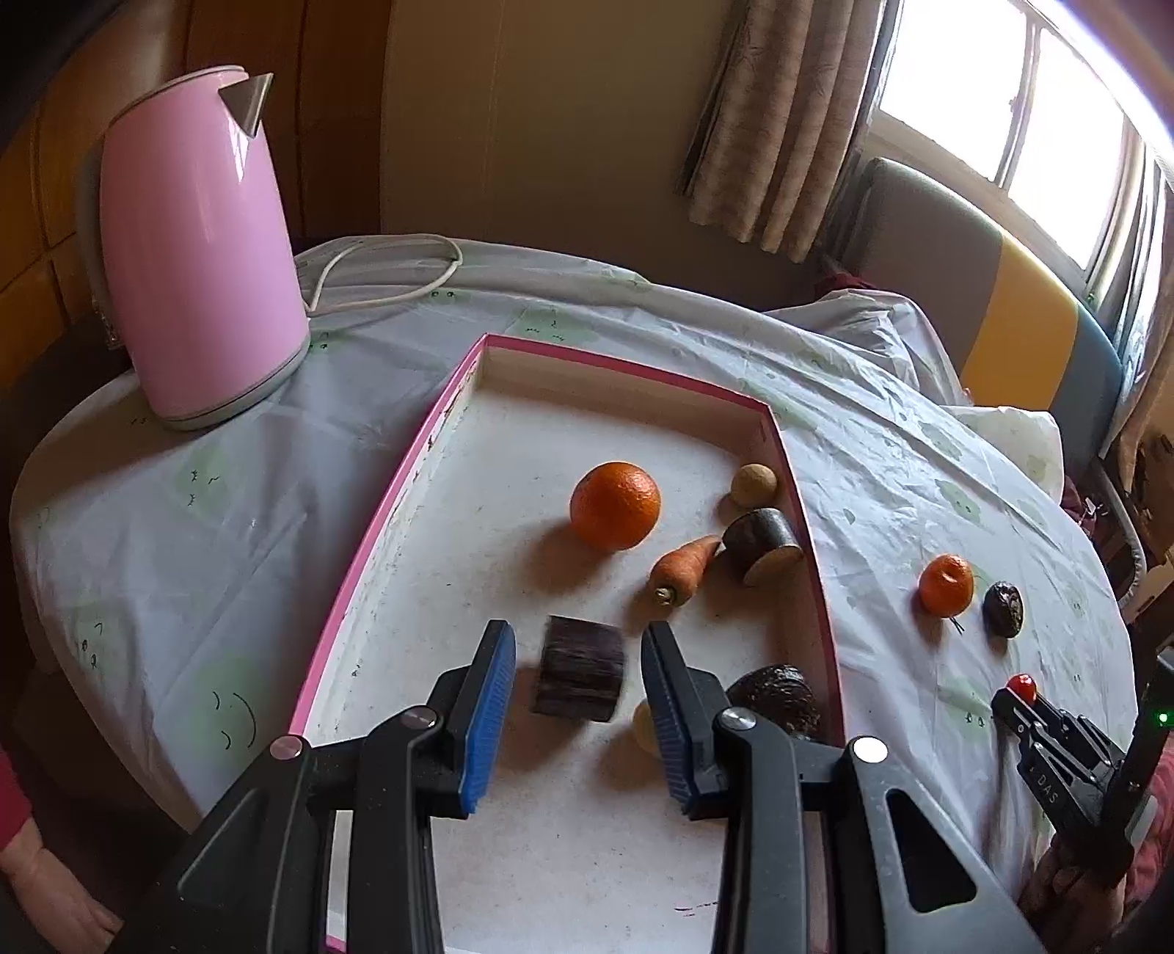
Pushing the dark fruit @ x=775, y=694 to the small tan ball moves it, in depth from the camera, farther
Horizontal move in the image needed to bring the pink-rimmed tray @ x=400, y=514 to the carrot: right.
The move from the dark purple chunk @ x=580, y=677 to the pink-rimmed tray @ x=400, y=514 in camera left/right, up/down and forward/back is 3 inches to the left, 2 inches up and 2 inches forward.
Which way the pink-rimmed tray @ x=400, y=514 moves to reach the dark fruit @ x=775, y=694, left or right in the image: right.
